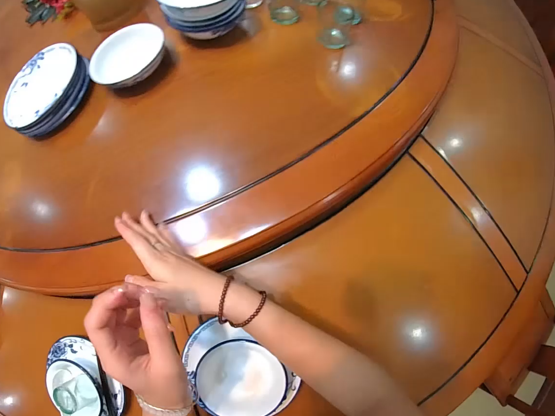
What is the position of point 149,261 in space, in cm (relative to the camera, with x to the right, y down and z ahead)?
(-12.1, 5.0, 26.1)

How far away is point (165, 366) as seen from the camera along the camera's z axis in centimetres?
17.5

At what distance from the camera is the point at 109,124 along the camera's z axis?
1.234 feet

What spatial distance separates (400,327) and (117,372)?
359 mm

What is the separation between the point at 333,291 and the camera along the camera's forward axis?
1.275 ft

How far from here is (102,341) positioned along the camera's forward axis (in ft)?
0.51

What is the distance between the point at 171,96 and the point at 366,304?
394 millimetres

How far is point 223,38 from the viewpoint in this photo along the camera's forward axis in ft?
1.28

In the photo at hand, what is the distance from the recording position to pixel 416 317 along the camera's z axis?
37.4cm

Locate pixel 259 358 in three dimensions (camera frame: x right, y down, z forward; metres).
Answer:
(-0.020, 0.195, 0.354)

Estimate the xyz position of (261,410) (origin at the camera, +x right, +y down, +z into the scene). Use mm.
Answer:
(-12, 254, 312)

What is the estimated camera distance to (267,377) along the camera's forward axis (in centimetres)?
34.4

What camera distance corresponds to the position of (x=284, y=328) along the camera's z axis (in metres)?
0.25

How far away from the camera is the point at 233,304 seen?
10.06 inches
